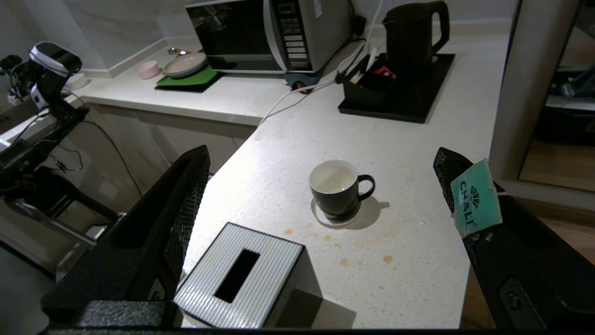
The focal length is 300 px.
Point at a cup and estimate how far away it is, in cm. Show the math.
Pixel: (335, 180)
Edge pixels: (315, 168), (357, 203)
Size in the image = √((357 − 315)² + (203 − 168)²) = 55 px
Physical size ≈ 10.4 cm
Distance from the camera = focal length × physical size / size in the image = 300 × 10.4 / 55 = 56.7 cm
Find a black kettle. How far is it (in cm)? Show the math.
Pixel: (412, 50)
Edge pixels: (387, 41), (449, 34)
Size in the image = √((449 − 387)² + (41 − 34)²) = 62 px
Physical size ≈ 18.1 cm
Distance from the camera = focal length × physical size / size in the image = 300 × 18.1 / 62 = 87.6 cm
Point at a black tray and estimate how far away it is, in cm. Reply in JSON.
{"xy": [399, 101], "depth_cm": 81.5}
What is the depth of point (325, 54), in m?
1.032
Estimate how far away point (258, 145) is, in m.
0.836
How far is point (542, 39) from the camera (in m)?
0.944
